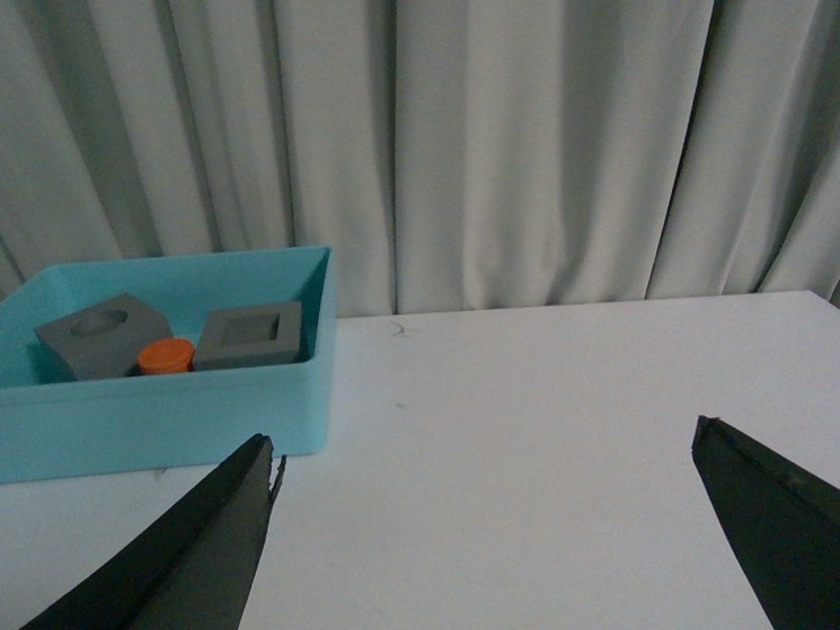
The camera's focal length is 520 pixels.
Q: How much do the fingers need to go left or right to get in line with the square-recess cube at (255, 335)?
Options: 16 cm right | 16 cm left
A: 16 cm left
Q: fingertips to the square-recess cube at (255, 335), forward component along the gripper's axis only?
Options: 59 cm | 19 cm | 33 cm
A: 33 cm
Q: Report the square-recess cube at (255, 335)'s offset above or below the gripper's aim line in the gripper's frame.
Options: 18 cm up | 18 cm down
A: 18 cm down
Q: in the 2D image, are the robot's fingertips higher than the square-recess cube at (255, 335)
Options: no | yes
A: no
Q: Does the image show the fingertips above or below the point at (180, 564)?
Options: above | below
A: above
